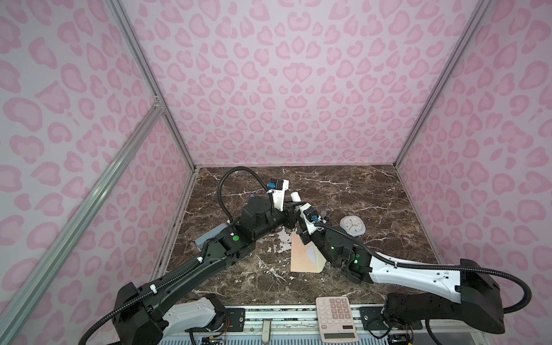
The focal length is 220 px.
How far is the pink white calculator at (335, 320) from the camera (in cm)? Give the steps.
Endpoints: (317, 322), (353, 317)
Physical size ~ 12.4 cm
Size in pixels = sqrt((353 - 317)**2 + (322 - 317)**2) = 36 px
Depth = focal length * physical size / size in pixels = 220 * 12.4 / 36 = 75.8 cm
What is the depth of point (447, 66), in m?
0.85
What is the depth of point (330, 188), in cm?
112.9
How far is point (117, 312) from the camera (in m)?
0.38
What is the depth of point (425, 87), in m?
0.93
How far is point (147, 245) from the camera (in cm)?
89.1
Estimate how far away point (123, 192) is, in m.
0.77
